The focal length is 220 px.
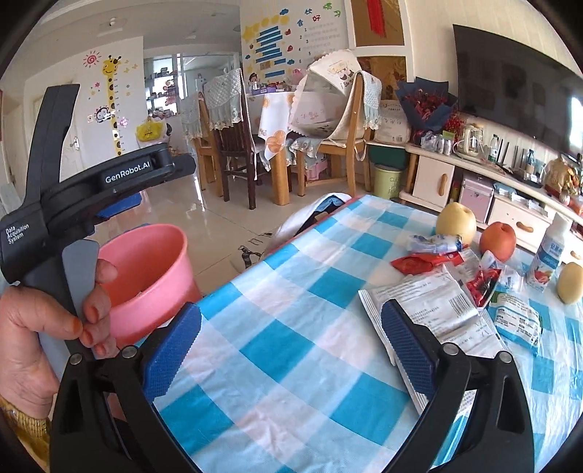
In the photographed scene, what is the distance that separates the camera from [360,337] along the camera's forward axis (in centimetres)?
21.4

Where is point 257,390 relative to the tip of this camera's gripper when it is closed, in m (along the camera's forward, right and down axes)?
(0.041, -0.033, 0.100)

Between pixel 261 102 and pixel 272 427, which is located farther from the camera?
pixel 261 102

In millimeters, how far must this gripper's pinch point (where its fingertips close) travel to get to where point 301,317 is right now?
124

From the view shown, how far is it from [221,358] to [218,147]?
5.297 ft

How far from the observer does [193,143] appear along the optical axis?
178.6 centimetres

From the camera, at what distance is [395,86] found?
1.264 metres

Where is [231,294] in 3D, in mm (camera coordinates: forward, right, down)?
(270, -78, 68)

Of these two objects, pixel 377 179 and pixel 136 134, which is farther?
pixel 136 134

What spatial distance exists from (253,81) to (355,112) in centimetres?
176.9

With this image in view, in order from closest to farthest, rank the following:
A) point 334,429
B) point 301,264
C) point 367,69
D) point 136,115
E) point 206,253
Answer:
point 334,429
point 301,264
point 206,253
point 367,69
point 136,115

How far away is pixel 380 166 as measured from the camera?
1487mm

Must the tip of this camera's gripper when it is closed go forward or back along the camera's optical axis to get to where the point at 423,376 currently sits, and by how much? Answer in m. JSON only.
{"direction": "back", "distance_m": 0.068}

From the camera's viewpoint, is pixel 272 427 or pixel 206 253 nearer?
pixel 272 427

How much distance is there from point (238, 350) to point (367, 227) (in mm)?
305

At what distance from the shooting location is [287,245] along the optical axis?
13.69 inches

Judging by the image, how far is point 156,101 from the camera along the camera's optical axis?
9.499 ft

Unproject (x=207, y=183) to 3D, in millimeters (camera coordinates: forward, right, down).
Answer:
(2134, -883, -592)

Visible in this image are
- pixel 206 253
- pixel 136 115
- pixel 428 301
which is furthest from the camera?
pixel 136 115

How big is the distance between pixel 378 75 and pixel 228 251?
5.533ft

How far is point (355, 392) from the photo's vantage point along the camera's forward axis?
163mm

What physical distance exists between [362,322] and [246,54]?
3.039m

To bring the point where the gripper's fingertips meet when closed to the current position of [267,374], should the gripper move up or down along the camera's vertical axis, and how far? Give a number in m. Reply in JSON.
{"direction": "down", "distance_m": 0.090}

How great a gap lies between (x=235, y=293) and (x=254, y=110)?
1.301 metres

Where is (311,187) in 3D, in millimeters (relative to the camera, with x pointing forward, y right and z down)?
(1834, 151, -448)

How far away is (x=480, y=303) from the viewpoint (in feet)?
0.685

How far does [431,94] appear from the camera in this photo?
1041 mm
